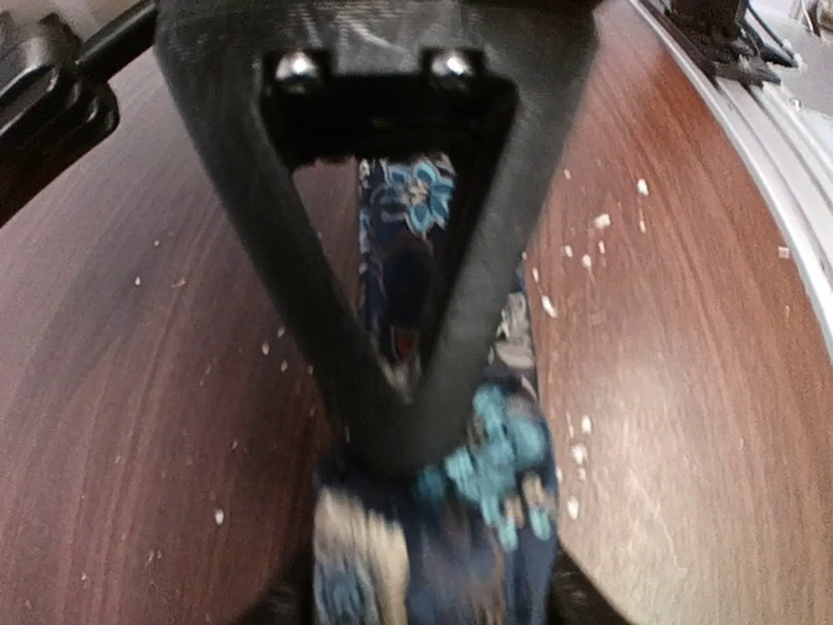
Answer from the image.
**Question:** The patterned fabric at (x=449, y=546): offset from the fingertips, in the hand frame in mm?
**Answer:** 3 mm right, then 24 mm up, then 16 mm back

